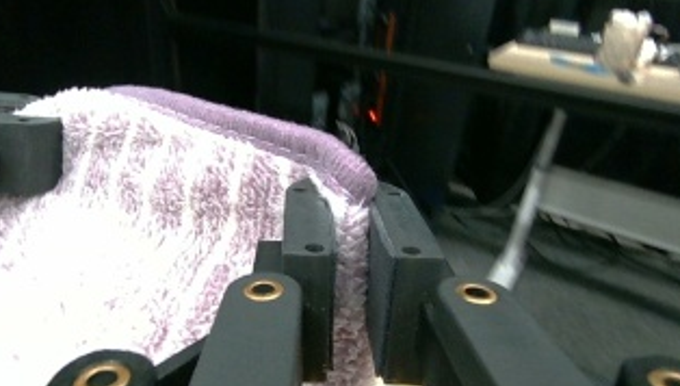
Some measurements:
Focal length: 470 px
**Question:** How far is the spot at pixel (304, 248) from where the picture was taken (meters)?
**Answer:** 0.079 m

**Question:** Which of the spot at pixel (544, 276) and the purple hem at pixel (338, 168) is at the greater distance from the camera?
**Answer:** the spot at pixel (544, 276)

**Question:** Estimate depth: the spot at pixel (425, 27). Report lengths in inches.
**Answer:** 64.2 in

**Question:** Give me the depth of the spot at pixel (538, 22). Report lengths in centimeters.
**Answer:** 170.3 cm

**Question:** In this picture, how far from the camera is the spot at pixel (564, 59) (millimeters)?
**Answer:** 1044 mm

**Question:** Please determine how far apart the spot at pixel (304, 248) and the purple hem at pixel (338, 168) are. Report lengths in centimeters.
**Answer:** 4.0 cm

